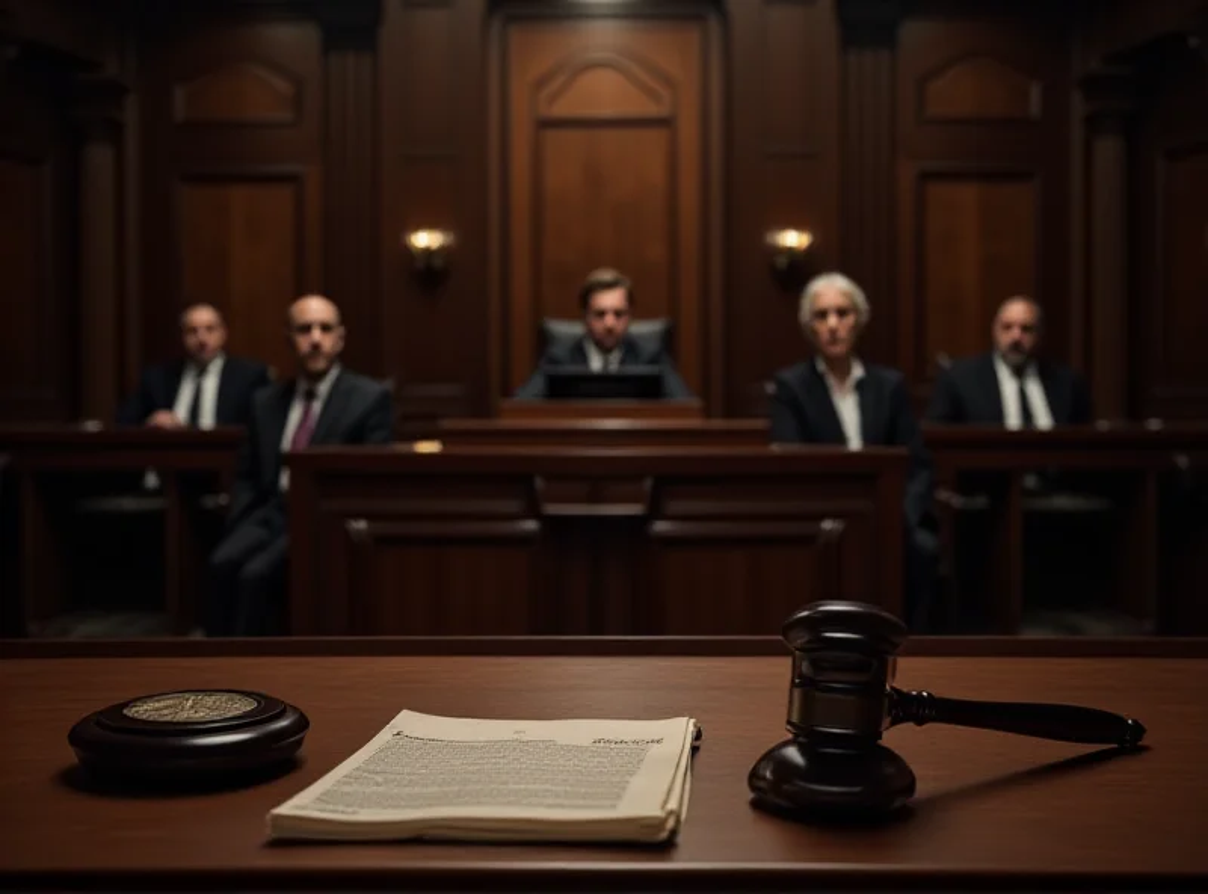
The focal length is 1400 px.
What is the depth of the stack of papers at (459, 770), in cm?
102.4
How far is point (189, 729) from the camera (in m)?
1.062
